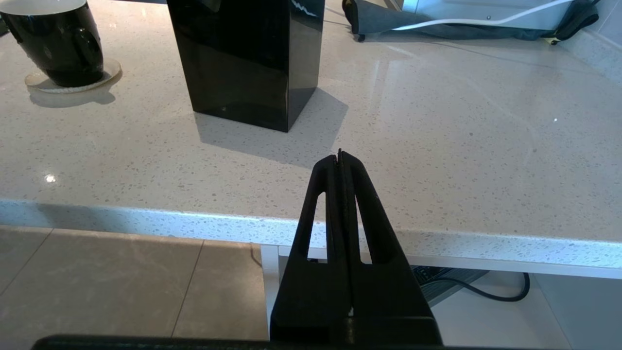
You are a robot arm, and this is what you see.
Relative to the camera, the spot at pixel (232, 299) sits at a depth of 1.129 m.
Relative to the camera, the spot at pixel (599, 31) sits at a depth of 0.617 m.
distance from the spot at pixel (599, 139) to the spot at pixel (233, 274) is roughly 1.117 m
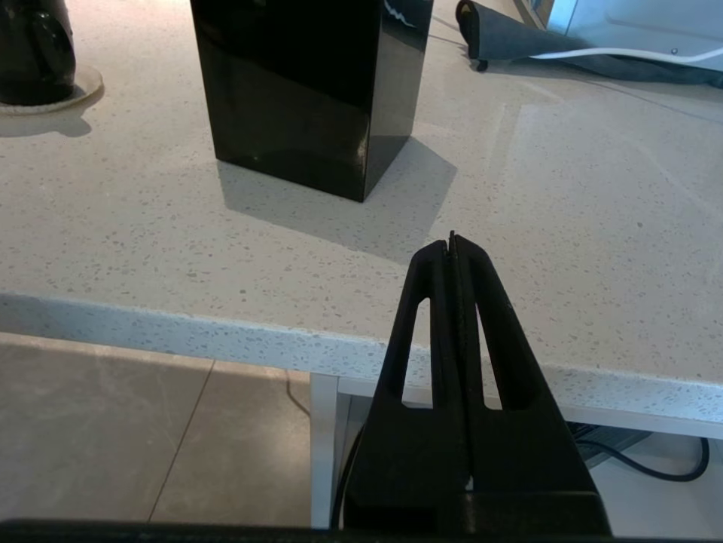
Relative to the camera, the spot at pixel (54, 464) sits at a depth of 1.129 m.
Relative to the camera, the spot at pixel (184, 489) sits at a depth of 1.099 m.
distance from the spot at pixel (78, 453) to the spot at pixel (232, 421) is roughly 0.327 m
